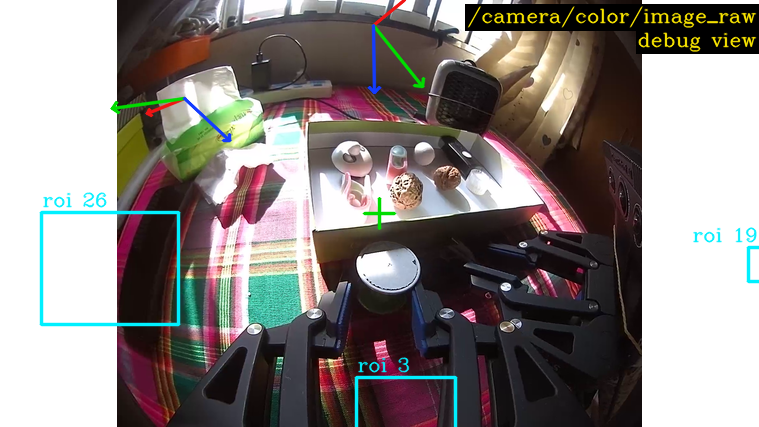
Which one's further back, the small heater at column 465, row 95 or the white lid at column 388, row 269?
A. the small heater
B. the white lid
A
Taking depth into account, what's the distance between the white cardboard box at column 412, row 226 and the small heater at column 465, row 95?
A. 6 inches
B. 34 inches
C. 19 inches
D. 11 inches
D
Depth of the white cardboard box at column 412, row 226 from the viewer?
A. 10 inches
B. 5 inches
B
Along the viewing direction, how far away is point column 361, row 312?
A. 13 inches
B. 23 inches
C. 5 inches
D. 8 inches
C
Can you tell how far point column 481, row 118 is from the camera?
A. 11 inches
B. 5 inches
A
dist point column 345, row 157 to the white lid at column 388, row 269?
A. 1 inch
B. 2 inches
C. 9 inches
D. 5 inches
D
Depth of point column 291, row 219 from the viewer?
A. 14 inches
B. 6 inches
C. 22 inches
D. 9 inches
B
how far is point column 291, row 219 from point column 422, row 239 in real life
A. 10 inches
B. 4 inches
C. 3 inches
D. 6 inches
B
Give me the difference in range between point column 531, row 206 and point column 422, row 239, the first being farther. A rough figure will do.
1 inch.
